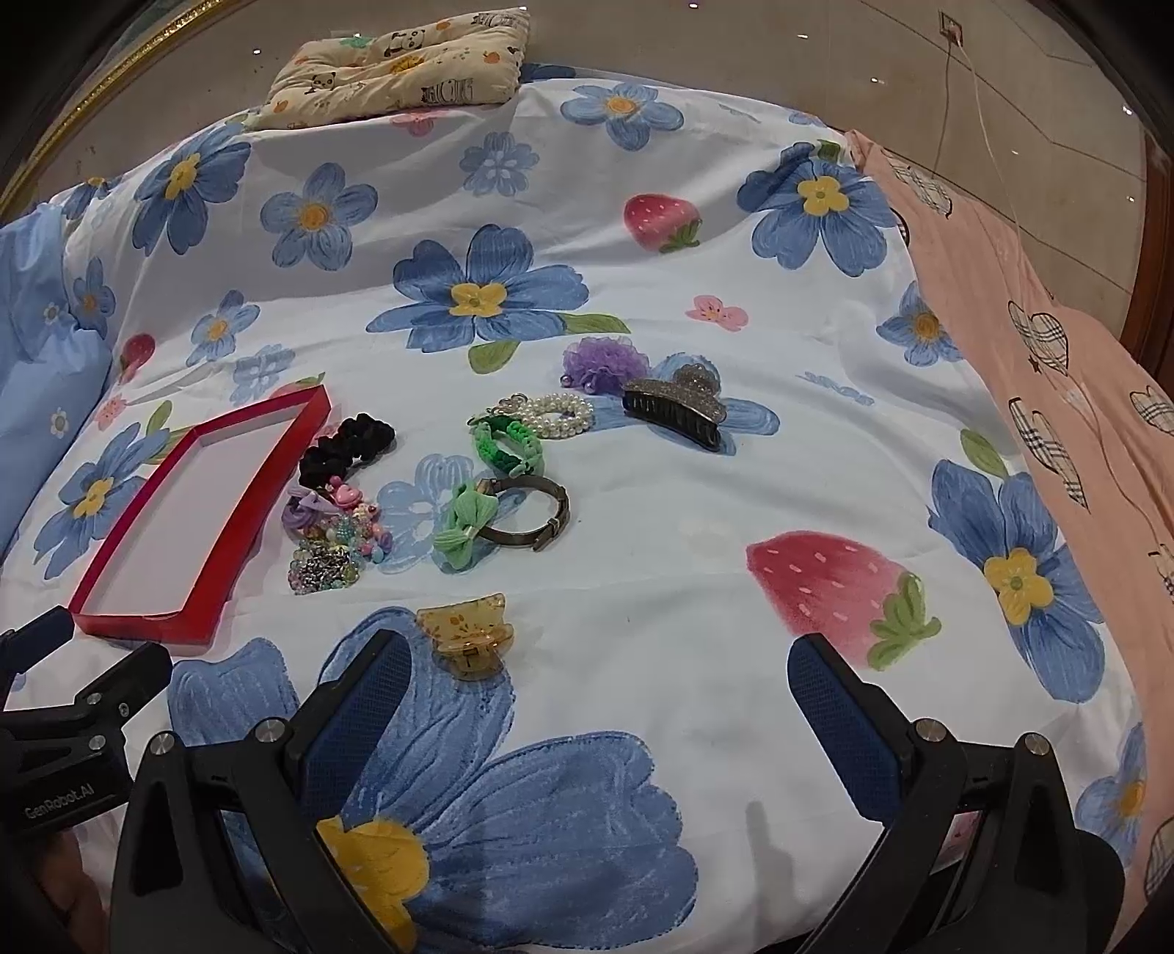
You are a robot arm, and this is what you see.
- Is a right pan the correct fix for the black scrunchie being off-centre?
= no
- A bar sliding in from the right side of the image would reach which one last, the black scrunchie or the purple pom?
= the black scrunchie
